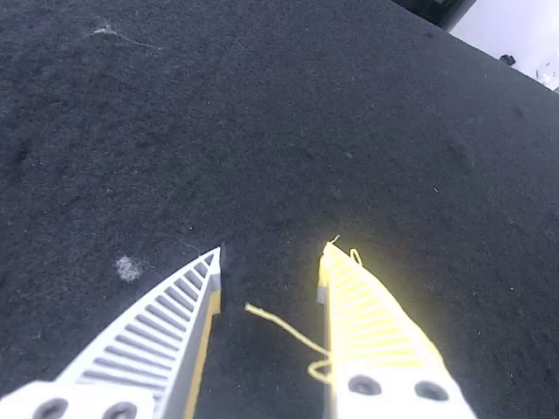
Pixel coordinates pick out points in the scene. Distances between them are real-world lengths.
distance between the spot at pixel column 74, row 175 and the spot at pixel column 539, row 374 ... 0.26 metres
distance between the spot at pixel column 38, row 358 and the spot at pixel column 93, row 374 ... 0.09 metres
distance between the spot at pixel column 69, row 344 and the spot at pixel column 179, row 364 ... 0.09 metres
the spot at pixel column 38, row 358 observed depth ... 0.15 metres
closest between the spot at pixel column 375, row 250 and the spot at pixel column 93, row 374 ... the spot at pixel column 93, row 374
